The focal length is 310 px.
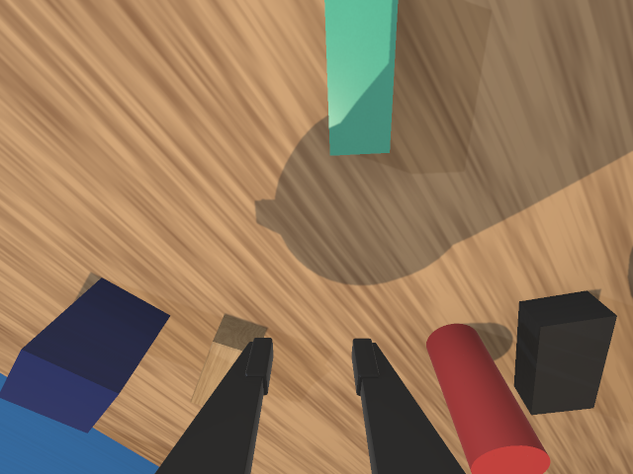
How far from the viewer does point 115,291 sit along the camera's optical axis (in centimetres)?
19.4

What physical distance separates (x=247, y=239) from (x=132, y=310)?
0.292 ft

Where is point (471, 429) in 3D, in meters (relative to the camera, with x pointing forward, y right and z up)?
(0.150, 0.076, -0.094)

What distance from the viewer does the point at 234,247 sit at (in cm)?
18.1

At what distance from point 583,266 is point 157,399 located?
0.316 meters

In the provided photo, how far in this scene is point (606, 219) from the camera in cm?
16.5

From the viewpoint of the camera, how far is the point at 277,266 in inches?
7.33

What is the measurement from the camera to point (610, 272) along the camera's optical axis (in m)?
0.180

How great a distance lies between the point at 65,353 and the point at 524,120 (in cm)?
25.0

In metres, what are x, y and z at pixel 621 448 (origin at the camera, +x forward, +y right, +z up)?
(0.261, 0.259, -0.180)

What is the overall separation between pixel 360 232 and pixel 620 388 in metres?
0.236

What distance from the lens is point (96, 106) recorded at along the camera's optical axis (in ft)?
0.482

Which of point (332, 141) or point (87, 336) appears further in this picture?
point (87, 336)

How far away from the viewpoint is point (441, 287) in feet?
0.622

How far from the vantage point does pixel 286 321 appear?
0.678ft

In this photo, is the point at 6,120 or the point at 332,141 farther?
the point at 6,120

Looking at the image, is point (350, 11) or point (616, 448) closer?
point (350, 11)
